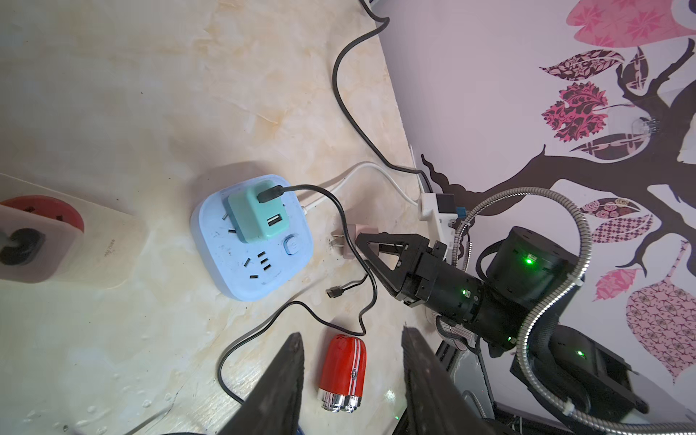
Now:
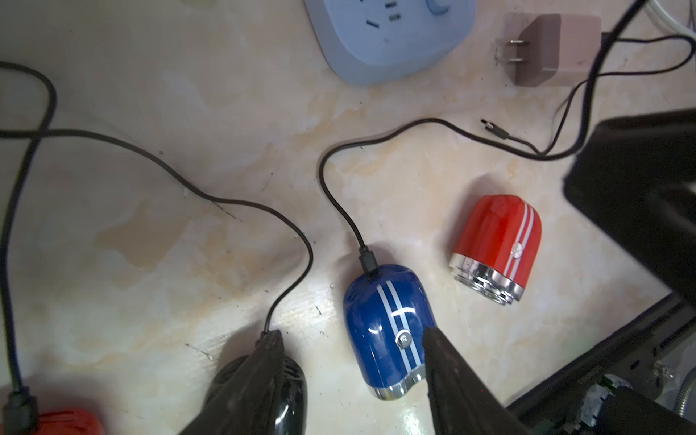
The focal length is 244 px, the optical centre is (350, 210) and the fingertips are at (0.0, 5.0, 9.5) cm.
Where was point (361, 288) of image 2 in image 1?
out of view
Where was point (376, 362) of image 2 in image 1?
out of view
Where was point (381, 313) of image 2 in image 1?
out of view
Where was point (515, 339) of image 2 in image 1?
[366, 423]
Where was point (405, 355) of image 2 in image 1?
out of view
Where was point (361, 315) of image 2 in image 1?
out of view
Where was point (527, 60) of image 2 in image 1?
[345, 246]
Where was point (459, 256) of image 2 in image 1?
[322, 390]
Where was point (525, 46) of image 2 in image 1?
[343, 238]
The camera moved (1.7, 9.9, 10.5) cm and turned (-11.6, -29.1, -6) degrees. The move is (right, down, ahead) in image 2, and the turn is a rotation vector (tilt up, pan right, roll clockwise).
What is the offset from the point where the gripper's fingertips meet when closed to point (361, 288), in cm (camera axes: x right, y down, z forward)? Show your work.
Match in image 1: out of view, so can't triangulate
Estimated depth ≈ 14.9 cm
Right of the camera ≈ 0.7 cm
Down from the camera ≈ 4.5 cm
From the fingertips = (right, down, depth) − fingertips = (0.7, 4.5, 14.9) − (0.0, 5.0, 9.5) = (0.7, -0.5, 5.4) cm
Between the fingers? no
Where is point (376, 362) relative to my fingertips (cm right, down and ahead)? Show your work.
Match in image 1: out of view, so can't triangulate
Estimated depth ≈ 14.2 cm
Right of the camera ≈ 1.5 cm
Down from the camera ≈ 8.3 cm
From the fingertips = (right, down, depth) − fingertips = (1.5, 8.3, 14.2) − (0.0, 5.0, 9.5) = (1.5, 3.3, 4.7) cm
Between the fingers? no
